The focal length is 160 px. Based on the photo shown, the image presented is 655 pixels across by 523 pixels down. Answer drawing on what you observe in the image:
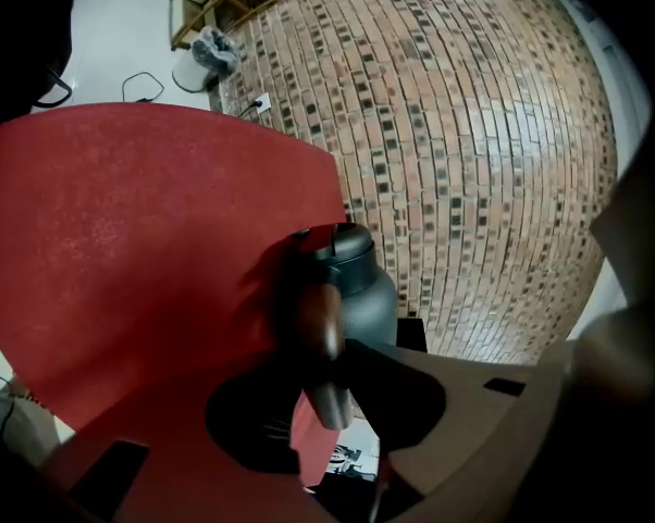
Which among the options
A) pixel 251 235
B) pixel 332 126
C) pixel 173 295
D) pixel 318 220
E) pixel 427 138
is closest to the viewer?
pixel 173 295

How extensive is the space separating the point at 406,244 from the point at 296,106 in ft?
2.65

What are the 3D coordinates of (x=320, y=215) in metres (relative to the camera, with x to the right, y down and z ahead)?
(-0.014, -0.093, 0.322)

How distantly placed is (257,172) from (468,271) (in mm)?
916

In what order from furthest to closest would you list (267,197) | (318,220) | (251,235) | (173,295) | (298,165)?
(318,220)
(298,165)
(267,197)
(251,235)
(173,295)

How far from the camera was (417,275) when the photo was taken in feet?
2.47

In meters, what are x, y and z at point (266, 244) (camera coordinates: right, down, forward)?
(-0.071, -0.020, 0.180)

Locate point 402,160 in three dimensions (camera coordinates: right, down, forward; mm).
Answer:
(299, -398, 553)

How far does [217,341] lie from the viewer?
0.384 feet

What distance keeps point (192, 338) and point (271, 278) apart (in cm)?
10.5

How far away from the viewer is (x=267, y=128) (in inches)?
6.73

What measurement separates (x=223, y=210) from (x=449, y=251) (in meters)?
0.83

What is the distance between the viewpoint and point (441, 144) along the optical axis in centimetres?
47.3

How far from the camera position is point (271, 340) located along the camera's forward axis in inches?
7.12

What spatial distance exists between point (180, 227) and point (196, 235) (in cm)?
1.5

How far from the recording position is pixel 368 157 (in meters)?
0.59

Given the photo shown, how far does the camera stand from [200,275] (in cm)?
10.9

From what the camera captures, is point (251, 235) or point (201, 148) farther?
point (251, 235)

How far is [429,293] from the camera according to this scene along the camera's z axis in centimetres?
77.4

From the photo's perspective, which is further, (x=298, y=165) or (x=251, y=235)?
(x=298, y=165)

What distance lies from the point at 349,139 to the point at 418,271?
2.203ft

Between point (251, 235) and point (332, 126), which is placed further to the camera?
point (332, 126)

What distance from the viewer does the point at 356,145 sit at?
22.78 inches
